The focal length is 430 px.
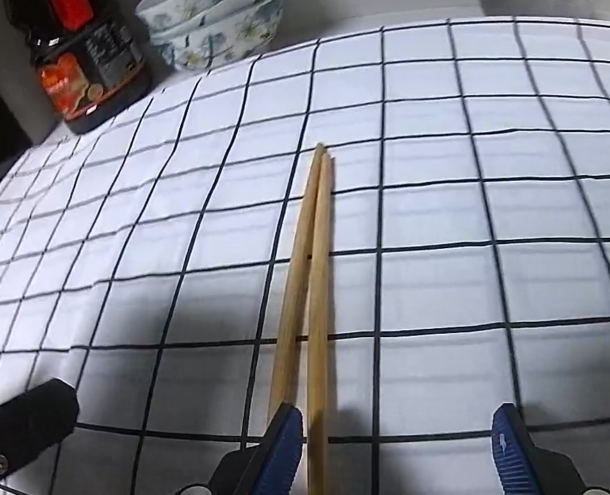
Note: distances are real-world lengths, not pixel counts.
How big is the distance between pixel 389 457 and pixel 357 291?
2.57 inches

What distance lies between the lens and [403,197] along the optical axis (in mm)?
191

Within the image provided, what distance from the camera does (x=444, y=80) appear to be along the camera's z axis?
244 mm

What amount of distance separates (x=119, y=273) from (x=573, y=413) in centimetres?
21.8

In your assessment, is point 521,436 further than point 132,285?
No

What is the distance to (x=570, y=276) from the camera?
0.140 metres

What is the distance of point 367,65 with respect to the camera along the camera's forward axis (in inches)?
10.48

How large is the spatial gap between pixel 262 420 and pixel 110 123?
316mm

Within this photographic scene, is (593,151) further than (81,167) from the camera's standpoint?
No

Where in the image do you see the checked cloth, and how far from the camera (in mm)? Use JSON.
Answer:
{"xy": [534, 261], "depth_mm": 149}

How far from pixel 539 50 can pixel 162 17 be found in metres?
0.272

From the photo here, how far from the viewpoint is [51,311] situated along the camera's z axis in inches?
8.68

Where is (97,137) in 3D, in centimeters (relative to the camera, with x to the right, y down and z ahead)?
(-18.6, -10.1, 33.9)

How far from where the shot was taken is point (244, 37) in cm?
30.9

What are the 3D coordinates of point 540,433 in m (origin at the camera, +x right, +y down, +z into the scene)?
(0.072, 0.057, 0.108)

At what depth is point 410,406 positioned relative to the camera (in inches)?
5.05

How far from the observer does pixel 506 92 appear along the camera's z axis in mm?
226

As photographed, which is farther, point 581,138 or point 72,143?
point 72,143
